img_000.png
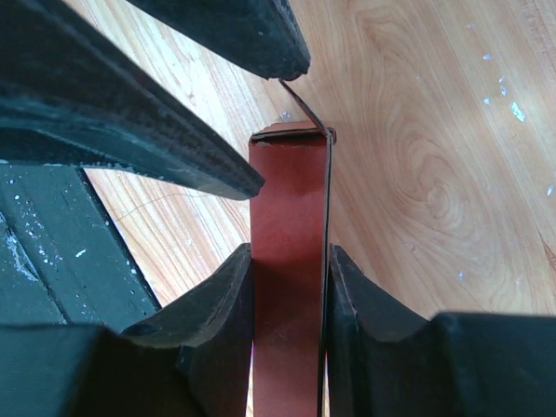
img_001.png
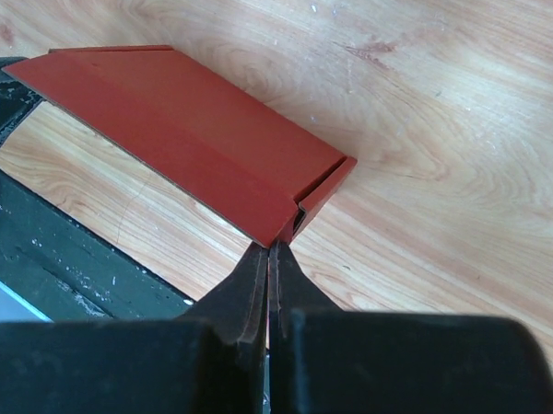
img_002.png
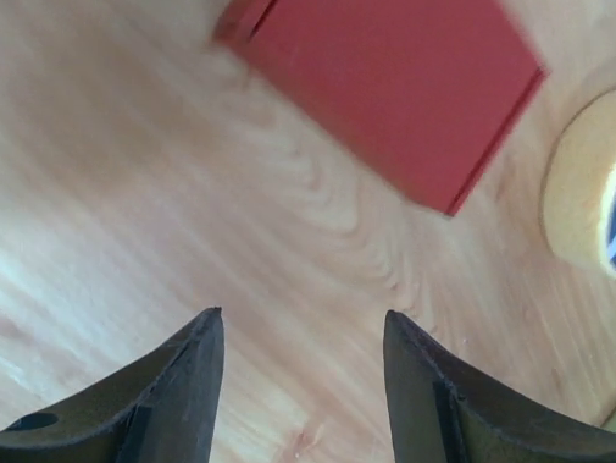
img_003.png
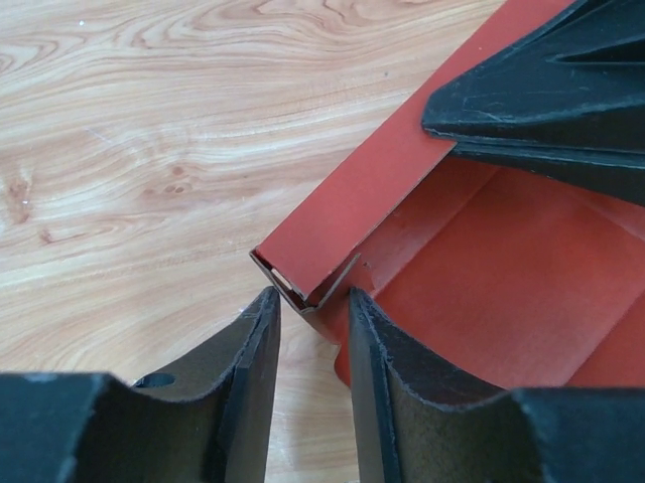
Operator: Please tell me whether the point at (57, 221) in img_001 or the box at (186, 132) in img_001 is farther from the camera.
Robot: point at (57, 221) in img_001
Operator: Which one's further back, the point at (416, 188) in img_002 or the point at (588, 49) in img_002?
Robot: point at (588, 49) in img_002
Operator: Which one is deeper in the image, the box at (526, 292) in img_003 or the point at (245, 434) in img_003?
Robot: box at (526, 292) in img_003
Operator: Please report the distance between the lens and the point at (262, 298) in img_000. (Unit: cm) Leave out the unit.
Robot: 12.6
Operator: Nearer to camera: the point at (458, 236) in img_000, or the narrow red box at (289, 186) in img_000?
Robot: narrow red box at (289, 186) in img_000
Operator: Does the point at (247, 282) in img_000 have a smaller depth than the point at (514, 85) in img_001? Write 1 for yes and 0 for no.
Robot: 1
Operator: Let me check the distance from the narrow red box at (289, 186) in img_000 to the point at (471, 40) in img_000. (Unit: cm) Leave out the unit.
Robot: 11.4
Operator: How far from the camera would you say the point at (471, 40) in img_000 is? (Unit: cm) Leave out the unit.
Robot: 16.6
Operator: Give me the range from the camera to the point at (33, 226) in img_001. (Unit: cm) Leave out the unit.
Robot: 33.5
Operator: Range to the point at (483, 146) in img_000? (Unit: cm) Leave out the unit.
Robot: 17.5
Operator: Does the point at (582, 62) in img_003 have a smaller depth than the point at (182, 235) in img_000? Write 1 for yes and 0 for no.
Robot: 1
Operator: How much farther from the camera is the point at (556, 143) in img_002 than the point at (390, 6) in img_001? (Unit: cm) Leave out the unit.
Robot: 12.0
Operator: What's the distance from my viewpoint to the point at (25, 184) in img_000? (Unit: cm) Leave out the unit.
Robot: 24.1
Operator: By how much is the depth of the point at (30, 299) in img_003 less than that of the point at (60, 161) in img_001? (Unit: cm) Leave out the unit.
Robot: 8.1
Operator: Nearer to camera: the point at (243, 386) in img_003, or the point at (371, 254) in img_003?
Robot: point at (243, 386) in img_003
